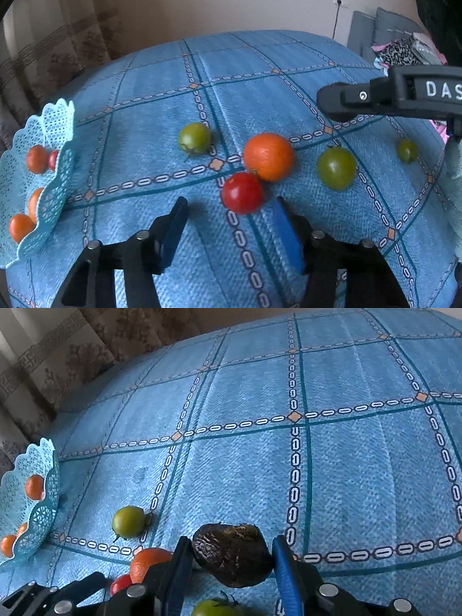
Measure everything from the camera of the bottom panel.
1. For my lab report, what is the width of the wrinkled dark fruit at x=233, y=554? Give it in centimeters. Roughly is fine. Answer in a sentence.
Width-wise, the wrinkled dark fruit at x=233, y=554 comes in at 4 centimeters.
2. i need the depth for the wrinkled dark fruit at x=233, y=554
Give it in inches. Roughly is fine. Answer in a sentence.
Looking through the camera, the wrinkled dark fruit at x=233, y=554 is about 4 inches away.
